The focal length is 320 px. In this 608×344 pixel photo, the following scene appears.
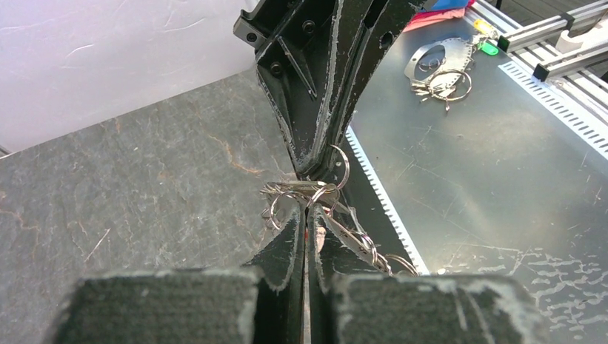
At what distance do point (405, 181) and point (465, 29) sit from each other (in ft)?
1.50

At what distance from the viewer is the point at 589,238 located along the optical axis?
42.4 cm

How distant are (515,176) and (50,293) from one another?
2.627ft

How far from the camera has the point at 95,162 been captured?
2.410 ft

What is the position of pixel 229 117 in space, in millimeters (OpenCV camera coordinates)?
(-170, -125, 733)

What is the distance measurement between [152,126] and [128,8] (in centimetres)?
25.6

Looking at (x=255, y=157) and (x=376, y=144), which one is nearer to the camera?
(x=376, y=144)

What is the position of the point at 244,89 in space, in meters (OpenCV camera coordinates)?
(-0.143, -0.200, 0.780)

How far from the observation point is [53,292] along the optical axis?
0.56 meters

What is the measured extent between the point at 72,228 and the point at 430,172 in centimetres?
68.2

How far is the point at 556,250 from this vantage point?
425mm

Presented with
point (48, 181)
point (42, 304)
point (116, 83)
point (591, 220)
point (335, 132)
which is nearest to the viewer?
point (335, 132)

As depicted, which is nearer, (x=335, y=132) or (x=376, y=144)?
(x=335, y=132)

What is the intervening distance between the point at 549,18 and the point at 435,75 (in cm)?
28.3

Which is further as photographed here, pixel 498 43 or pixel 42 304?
pixel 498 43

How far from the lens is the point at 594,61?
600 millimetres

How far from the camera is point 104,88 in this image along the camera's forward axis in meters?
0.81

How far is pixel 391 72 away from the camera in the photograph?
70.4 centimetres

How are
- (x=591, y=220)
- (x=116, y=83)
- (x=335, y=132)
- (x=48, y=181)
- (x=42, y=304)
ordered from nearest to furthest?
1. (x=335, y=132)
2. (x=591, y=220)
3. (x=42, y=304)
4. (x=48, y=181)
5. (x=116, y=83)

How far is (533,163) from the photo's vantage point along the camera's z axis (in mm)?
507

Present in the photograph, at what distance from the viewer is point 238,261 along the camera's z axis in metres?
0.52

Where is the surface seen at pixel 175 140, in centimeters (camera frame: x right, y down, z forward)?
(-28.6, -7.0, 72.2)

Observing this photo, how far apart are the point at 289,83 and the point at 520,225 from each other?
0.44 metres
